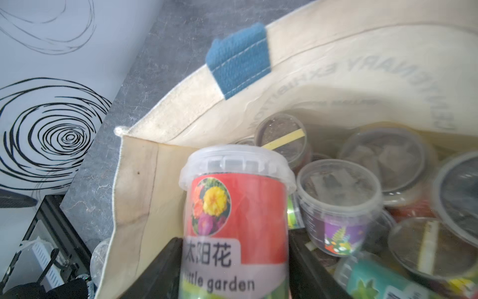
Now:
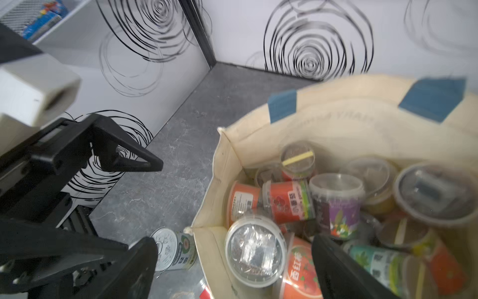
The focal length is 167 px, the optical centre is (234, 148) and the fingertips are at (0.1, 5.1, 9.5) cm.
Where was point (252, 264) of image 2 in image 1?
out of view
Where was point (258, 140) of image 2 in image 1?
[211, 126]
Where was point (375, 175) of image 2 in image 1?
[398, 159]
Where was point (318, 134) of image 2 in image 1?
[313, 98]
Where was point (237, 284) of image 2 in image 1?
out of view
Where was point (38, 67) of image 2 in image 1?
out of view
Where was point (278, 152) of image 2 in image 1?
[252, 131]
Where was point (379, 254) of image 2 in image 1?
[396, 293]
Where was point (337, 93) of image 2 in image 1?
[352, 22]
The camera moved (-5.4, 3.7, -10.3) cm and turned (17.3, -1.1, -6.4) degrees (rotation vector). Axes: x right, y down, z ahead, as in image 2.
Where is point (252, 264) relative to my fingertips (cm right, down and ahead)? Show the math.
Match in image 1: out of view, so can't triangulate
Depth ≈ 18.4 cm
Right of the camera ≈ 2.0 cm
Down from the camera ≈ 11.9 cm
From the fingertips = (right, down, depth) − fingertips = (2.0, 11.9, 18.4) − (0.1, 5.1, 9.5) = (1.9, 6.8, 8.9) cm
Would closing now pinch that exact spot? no
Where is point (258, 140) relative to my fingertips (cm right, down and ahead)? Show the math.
Match in image 1: (211, 126)
Lens distortion: small
Corrected for the turn = (211, 126) rotated by (-17.3, 1.1, 6.4) degrees = (214, 174)
Disparity in x = 214 − 258 = -44 px
Pixels from centre = 214 − 234 = -20 px
Depth = (focal length × move right − pixels from centre × move ahead) ÷ disparity = (167 × (-5.4) − (-20) × (-10.3)) ÷ (-44) = (-901.8 − 206) ÷ (-44) = -1107.8 ÷ (-44) = 25.2 cm
Right of the camera = (x − centre x) × depth ÷ focal length = (258 − 234) × 25.2 ÷ 167 = 3.6 cm
Down from the camera = (y − centre y) × depth ÷ focal length = (140 − 148) × 25.2 ÷ 167 = -1.2 cm
From the fingertips = (right, down, depth) − fingertips = (3.6, -1.2, 25.2) − (0.1, 5.1, 9.5) = (3.5, -6.3, 15.7) cm
Would closing now pinch that exact spot? no
